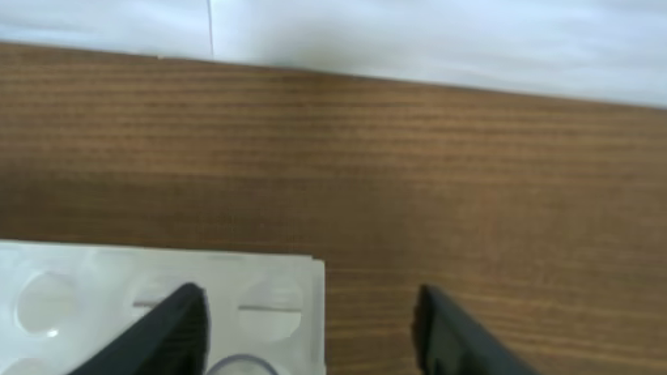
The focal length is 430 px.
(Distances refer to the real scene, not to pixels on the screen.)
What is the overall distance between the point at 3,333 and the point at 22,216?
0.120 metres

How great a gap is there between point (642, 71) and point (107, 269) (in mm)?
325

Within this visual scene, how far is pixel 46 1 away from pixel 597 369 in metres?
0.350

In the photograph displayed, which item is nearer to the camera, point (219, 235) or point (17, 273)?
point (17, 273)

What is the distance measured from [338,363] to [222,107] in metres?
0.154

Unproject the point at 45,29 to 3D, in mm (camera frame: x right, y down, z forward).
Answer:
(-171, -94, 241)

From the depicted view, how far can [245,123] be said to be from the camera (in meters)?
0.247

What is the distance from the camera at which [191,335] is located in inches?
3.29

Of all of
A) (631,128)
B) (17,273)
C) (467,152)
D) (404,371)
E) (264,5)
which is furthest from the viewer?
(631,128)

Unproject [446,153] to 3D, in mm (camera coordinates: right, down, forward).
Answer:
(68, -21, 264)

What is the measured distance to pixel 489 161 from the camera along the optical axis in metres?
0.267

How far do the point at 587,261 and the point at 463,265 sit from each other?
7.4cm

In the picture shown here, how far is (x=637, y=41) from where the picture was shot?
0.847ft

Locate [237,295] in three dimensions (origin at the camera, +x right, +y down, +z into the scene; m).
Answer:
(-0.028, 0.031, 0.122)

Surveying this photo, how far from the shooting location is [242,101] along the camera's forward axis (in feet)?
0.831

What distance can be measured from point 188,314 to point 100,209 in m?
0.158

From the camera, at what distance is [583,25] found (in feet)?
0.811

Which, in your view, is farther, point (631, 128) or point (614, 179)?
point (631, 128)

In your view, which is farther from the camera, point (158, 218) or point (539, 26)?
point (539, 26)

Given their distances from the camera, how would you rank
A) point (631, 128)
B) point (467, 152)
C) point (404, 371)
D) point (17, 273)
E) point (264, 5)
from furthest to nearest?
point (631, 128) → point (467, 152) → point (264, 5) → point (404, 371) → point (17, 273)

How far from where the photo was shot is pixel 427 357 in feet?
0.269

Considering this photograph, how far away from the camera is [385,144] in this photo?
259 mm

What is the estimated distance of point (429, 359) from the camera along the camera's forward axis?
80mm
